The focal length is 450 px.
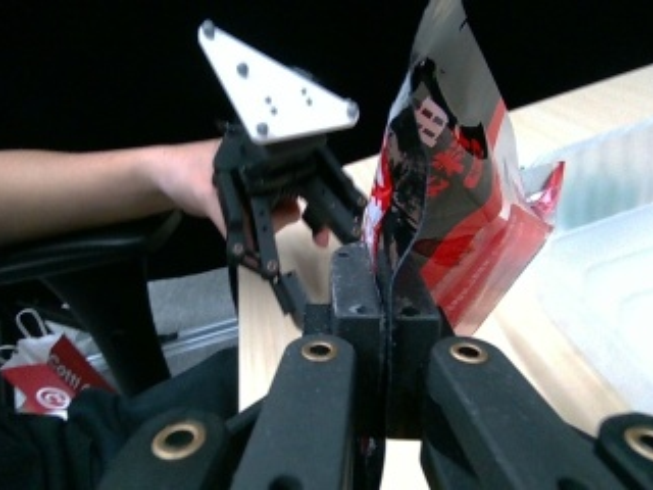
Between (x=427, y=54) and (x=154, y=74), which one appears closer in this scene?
(x=427, y=54)

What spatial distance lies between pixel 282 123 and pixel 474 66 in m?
0.159

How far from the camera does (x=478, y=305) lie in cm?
13.5

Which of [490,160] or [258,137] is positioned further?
[258,137]

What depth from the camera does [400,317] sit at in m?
0.075

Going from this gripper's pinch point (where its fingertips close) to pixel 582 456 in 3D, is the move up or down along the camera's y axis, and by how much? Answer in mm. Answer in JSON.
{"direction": "down", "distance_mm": 17}

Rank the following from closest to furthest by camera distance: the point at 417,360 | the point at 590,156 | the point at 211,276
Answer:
1. the point at 417,360
2. the point at 590,156
3. the point at 211,276

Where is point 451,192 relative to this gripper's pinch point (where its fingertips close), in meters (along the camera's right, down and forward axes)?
(0.018, -0.017, -0.021)

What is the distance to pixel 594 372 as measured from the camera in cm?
23.7

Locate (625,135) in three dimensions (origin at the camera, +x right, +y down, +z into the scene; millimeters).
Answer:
(173, -63, 256)

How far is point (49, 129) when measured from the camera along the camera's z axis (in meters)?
0.973

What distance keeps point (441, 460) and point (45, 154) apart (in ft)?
1.408

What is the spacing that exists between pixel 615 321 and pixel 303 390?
0.204 m

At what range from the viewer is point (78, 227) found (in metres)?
0.401

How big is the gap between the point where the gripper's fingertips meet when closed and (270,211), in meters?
0.164

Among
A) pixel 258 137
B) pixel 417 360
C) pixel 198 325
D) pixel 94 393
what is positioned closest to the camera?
pixel 417 360

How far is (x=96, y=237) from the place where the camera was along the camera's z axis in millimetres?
396

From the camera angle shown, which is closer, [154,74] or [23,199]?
[23,199]

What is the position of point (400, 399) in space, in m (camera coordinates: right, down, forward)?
(0.013, 0.027, 0.079)

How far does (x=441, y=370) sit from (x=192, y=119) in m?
1.016

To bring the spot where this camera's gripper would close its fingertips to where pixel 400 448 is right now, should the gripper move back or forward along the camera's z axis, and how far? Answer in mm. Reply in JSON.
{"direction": "forward", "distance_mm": 121}

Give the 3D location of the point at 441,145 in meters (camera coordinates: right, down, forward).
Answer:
(0.022, -0.019, 0.086)

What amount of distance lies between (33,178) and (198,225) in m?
0.808

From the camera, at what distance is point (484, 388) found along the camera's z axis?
60 mm

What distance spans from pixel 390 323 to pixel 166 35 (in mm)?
984

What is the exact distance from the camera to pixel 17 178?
37.4 centimetres

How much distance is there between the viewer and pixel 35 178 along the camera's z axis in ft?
1.224
